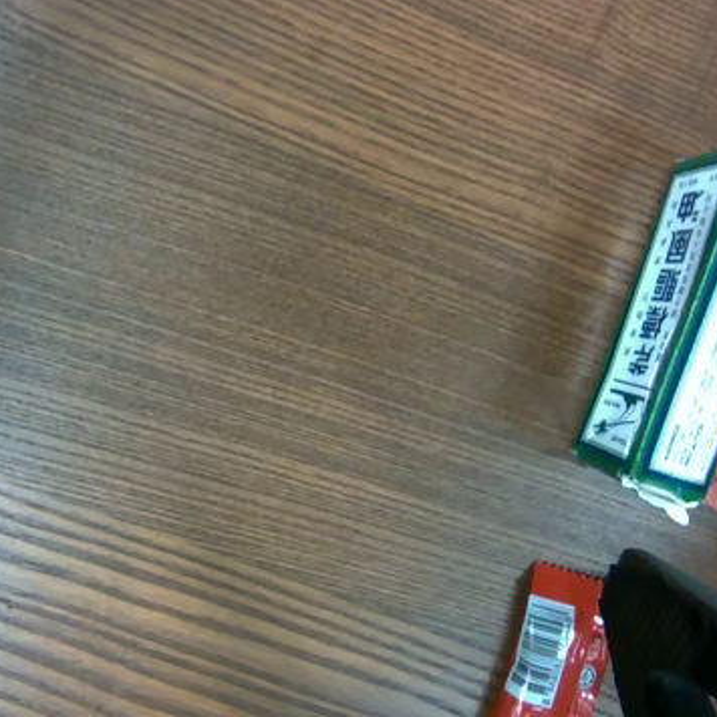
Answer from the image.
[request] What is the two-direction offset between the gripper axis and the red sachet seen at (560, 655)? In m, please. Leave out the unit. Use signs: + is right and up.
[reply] [+0.088, -0.102]
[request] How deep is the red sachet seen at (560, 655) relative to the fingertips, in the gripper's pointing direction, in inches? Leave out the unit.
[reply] 2.8
